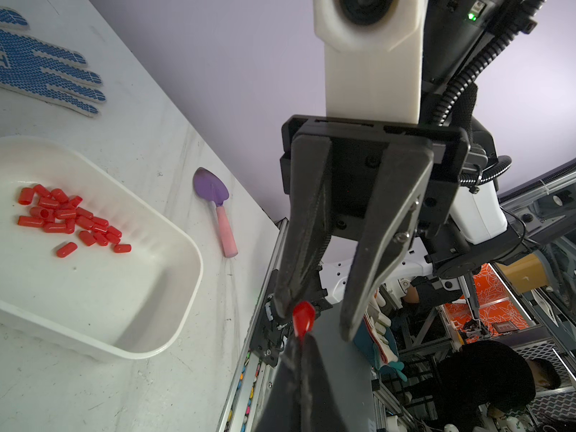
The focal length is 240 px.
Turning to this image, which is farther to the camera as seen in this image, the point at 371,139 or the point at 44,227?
the point at 44,227

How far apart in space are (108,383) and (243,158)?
21.53 inches

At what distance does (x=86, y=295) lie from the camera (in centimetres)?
30.4

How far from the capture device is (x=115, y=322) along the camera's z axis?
1.032 ft

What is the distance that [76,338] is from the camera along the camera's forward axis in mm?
234

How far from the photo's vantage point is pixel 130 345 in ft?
1.01

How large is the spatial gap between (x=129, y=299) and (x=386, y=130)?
0.37 metres

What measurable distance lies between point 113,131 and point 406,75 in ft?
1.61

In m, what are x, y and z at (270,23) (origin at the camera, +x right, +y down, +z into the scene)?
(-0.037, -0.405, 0.544)

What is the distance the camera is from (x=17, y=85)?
1.138 feet

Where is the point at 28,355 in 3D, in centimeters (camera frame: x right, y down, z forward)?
(-24.7, 12.6, 25.2)

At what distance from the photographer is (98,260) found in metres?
0.33

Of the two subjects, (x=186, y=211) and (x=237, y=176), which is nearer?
(x=186, y=211)

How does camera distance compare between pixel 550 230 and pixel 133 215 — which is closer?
pixel 133 215

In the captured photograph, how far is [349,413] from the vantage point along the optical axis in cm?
59.1

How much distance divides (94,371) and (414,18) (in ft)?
1.29

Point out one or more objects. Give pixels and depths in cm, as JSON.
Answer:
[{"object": "blue-dotted glove", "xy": [32, 67], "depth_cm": 37.5}, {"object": "tray", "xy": [174, 299], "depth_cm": 35.1}]

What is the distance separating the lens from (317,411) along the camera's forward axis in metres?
0.06
